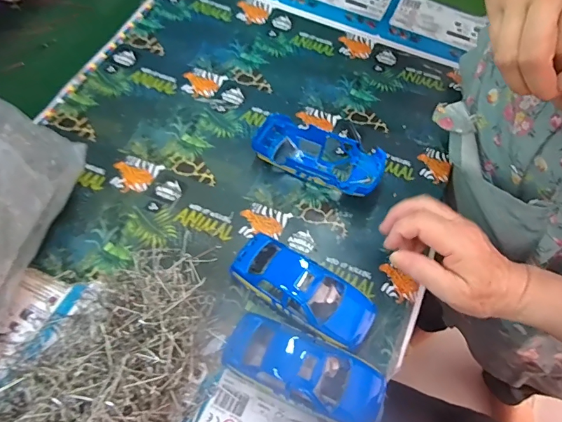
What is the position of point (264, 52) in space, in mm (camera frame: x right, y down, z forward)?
(-19, -199, 530)

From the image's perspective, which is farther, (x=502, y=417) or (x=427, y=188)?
(x=502, y=417)

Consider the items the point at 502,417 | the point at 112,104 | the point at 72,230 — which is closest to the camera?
the point at 72,230

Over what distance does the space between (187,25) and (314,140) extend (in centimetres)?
25.2

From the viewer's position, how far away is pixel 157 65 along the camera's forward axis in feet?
1.711

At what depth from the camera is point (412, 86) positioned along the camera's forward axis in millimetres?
505

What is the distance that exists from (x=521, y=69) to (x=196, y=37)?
0.417 metres

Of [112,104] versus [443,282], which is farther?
[112,104]

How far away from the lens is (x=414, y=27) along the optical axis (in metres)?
0.546

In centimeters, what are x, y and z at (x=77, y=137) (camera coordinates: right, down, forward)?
(-21.9, -8.0, 47.4)

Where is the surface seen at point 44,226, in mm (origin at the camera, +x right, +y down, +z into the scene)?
(-213, 14, 399)

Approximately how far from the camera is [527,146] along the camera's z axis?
35.0 cm

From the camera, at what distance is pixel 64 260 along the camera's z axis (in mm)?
407

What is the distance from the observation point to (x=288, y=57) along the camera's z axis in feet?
1.725

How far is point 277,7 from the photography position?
0.569 meters

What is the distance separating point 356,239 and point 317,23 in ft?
1.038

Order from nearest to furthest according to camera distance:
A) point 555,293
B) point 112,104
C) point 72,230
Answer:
point 555,293 → point 72,230 → point 112,104

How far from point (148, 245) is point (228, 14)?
13.30 inches

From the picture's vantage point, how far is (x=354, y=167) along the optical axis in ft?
1.403

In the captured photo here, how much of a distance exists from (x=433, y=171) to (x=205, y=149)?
0.821 ft

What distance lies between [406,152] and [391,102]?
2.94 inches

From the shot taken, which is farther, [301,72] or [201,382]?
[301,72]

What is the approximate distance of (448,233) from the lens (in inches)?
12.62
